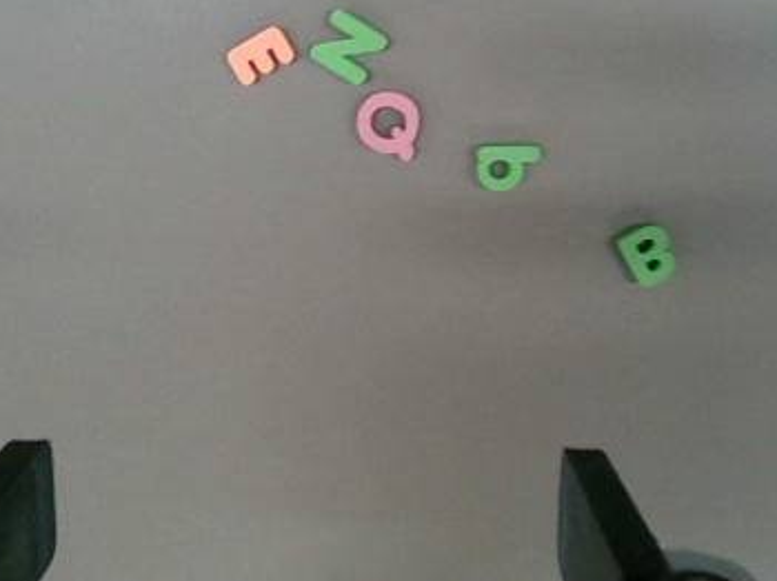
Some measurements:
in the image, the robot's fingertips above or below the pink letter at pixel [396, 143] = below
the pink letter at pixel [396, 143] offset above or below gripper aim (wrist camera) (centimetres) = up: 4.8
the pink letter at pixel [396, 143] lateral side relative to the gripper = right
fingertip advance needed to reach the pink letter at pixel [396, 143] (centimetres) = 29.5
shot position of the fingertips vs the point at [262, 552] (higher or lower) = higher
